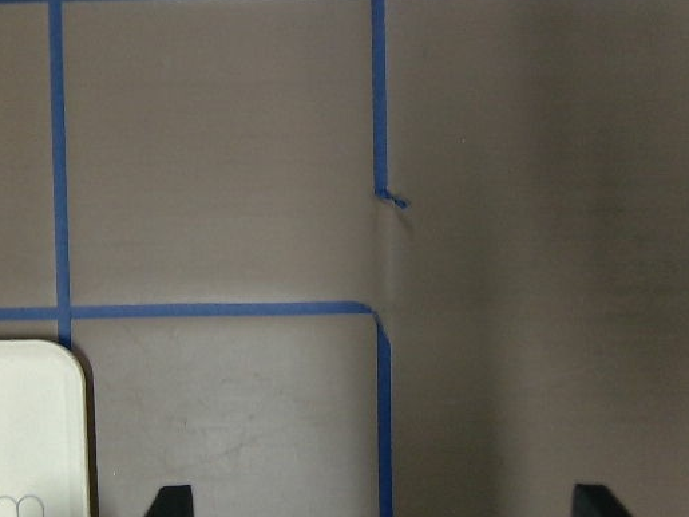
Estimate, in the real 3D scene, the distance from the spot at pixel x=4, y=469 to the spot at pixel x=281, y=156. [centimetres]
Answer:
about 32.0 cm
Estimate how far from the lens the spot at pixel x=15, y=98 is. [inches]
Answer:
about 18.0 in
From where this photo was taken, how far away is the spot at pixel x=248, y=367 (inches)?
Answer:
about 18.3 in
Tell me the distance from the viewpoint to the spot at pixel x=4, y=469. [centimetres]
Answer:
about 47.0 cm
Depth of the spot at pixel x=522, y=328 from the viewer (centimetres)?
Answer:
about 46.3 cm
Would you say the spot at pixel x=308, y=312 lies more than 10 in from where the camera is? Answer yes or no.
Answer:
yes
